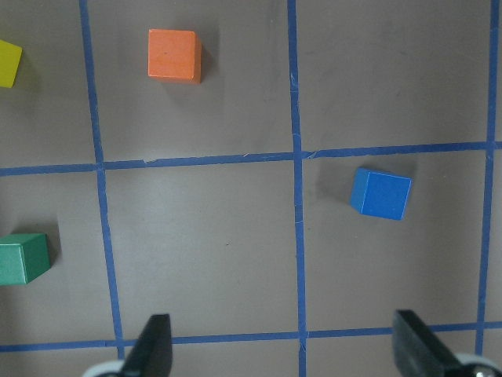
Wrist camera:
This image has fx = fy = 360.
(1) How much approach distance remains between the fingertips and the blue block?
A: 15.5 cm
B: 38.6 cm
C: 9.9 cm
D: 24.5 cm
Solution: D
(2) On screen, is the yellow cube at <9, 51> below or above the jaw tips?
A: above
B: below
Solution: A
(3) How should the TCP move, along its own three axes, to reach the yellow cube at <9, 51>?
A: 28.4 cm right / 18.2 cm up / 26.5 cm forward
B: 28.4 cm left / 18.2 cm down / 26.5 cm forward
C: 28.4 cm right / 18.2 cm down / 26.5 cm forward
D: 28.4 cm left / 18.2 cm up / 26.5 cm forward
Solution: D
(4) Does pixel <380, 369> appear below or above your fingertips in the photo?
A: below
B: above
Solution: A
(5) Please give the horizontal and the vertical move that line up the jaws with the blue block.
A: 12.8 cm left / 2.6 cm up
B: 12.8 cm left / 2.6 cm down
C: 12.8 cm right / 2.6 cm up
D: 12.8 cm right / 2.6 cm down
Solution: C
